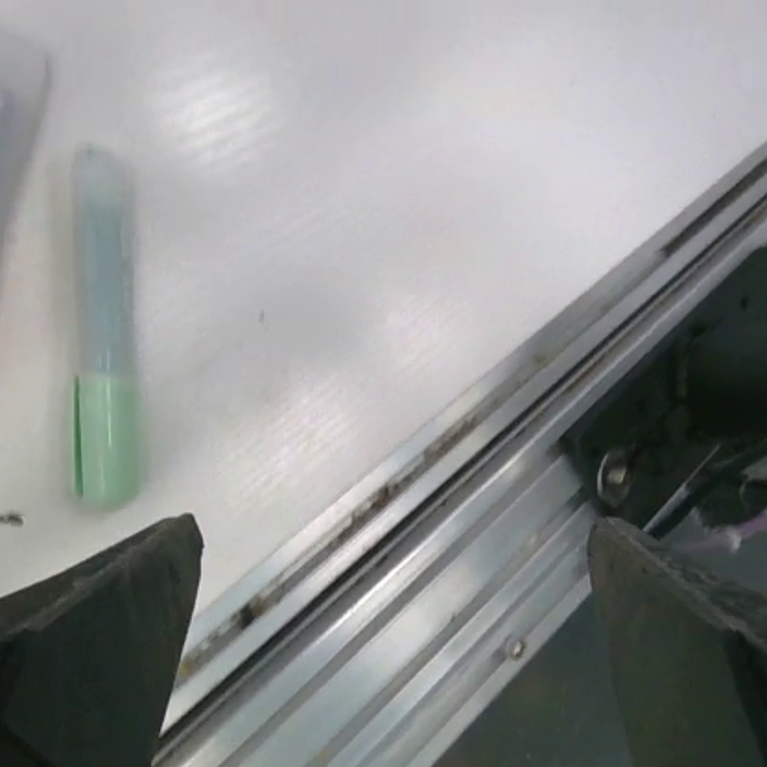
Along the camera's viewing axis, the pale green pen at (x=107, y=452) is 24.0 cm out.
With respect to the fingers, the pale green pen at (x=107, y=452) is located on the left.
